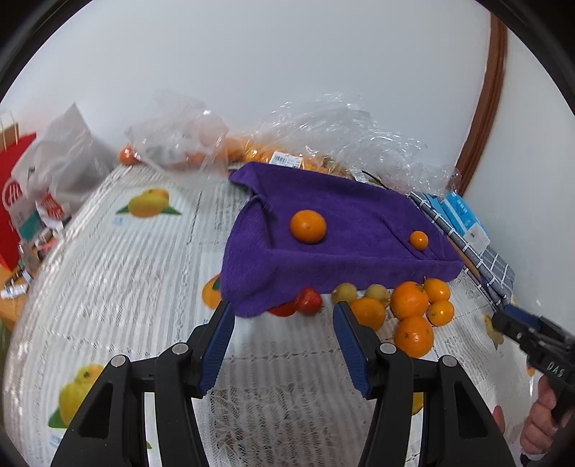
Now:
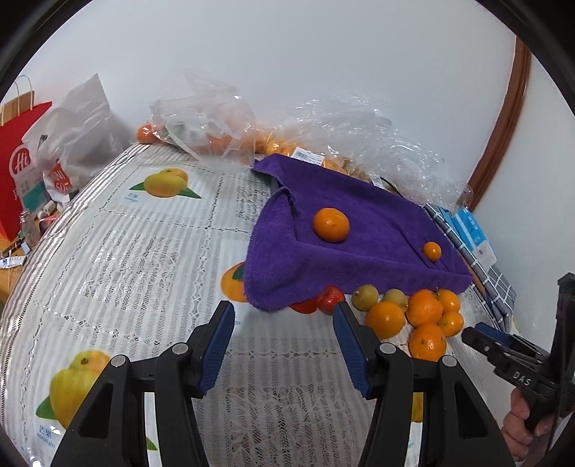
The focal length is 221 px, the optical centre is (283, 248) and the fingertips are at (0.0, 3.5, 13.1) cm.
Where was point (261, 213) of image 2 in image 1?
[235, 225]
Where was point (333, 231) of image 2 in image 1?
[309, 232]
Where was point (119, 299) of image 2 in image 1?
[112, 317]
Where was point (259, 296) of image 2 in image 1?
[236, 304]
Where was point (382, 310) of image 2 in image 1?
[361, 307]
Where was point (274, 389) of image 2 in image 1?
[255, 390]
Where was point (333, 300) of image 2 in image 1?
[309, 302]
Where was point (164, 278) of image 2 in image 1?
[151, 294]
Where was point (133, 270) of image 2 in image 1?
[123, 290]
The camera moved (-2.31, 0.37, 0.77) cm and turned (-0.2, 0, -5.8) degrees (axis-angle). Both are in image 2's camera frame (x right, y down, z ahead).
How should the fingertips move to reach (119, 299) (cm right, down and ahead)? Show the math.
Match in image 1: (112, 317)
Lens distortion: too large to triangulate
Depth ≈ 12.2 cm
Right of the camera ≈ -11.7 cm
Down from the camera ≈ 3.6 cm
From the fingertips = (right, down, depth) - fingertips = (-11.7, 3.6, 12.2) - (0.0, 3.5, 13.1) = (-11.7, 0.1, -0.9) cm
Is that point where the fingertips would close? no
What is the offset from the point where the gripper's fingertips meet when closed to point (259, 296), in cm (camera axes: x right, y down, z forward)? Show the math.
Match in image 1: (236, 304)
Lens distortion: too large to triangulate
Depth ≈ 15.5 cm
Right of the camera = (x - centre x) · depth / focal length = (259 - 283) · 15.5 / 221 = -1.7 cm
Down from the camera = (y - centre y) · depth / focal length = (296 - 248) · 15.5 / 221 = 3.4 cm
From the fingertips = (right, down, depth) - fingertips = (-1.7, 3.4, 15.5) - (0.0, 3.5, 13.1) = (-1.7, -0.1, 2.4) cm
Is that point where the fingertips would close? no
